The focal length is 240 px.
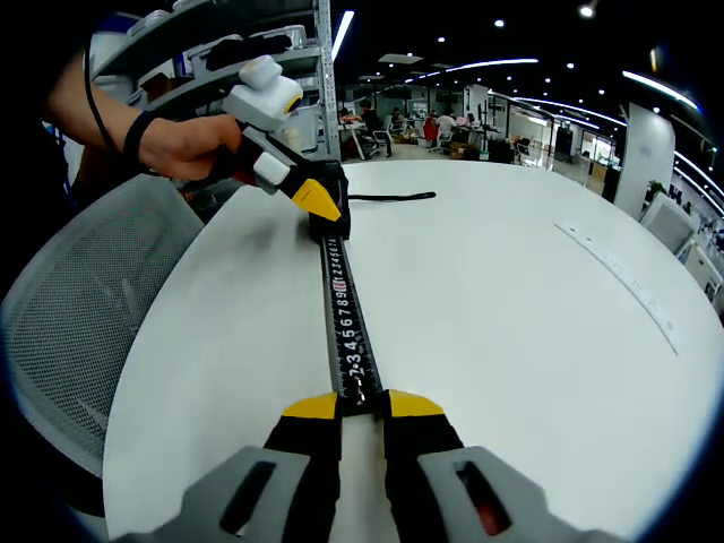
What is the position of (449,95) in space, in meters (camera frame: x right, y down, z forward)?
(2.160, -4.711, 4.534)

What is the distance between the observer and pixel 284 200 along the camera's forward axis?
0.402 meters

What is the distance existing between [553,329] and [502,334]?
5.2cm

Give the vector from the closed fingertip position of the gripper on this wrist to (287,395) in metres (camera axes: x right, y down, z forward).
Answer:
(-0.052, 0.010, 0.004)

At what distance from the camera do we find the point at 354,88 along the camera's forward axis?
183.02 inches

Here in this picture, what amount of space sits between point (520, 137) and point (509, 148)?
0.938m

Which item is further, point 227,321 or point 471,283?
point 471,283

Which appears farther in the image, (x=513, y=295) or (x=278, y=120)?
(x=278, y=120)

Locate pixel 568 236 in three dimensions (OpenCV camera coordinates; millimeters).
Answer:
(311, -65, 265)

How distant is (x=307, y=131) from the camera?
108.3 cm

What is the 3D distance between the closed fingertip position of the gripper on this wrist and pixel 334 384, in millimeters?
22

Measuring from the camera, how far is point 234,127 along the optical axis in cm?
17.2

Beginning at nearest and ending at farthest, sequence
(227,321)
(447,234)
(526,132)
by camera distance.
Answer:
1. (227,321)
2. (447,234)
3. (526,132)

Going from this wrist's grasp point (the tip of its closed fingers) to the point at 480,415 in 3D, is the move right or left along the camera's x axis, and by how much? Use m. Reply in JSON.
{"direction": "right", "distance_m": 0.062}

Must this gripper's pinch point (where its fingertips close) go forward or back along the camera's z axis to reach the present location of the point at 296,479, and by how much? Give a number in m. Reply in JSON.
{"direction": "back", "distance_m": 0.079}

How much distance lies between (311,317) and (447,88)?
6.844 metres

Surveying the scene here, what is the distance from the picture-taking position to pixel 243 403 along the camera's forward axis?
0.123m

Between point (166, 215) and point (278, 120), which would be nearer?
point (278, 120)

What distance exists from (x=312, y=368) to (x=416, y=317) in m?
0.083

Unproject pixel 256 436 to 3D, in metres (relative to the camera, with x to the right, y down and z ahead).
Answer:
(-0.063, 0.091, 0.107)

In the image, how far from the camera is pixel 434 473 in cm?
4.7

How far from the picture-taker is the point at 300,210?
35.2 centimetres

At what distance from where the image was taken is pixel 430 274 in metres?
0.212

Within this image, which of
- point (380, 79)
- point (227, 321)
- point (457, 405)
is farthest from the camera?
point (380, 79)

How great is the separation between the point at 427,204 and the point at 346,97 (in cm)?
627.0

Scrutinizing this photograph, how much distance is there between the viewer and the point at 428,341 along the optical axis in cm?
15.7

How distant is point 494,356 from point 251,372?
166 mm
